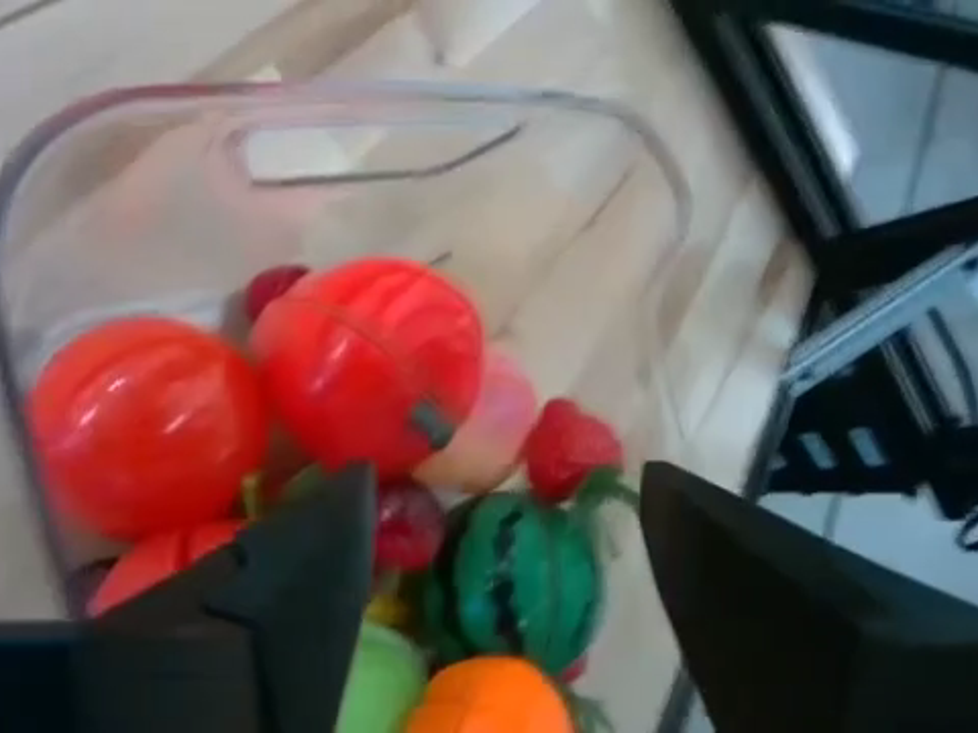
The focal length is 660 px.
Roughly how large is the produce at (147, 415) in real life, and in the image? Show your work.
Physical span ≈ 5.2 cm
Edge pixels: (124, 320), (174, 527)
Apparent span = √((174 - 124)² + (527 - 320)²) = 213 px
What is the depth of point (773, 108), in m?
0.441
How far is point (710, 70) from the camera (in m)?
0.426
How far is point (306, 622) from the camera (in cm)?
7.1
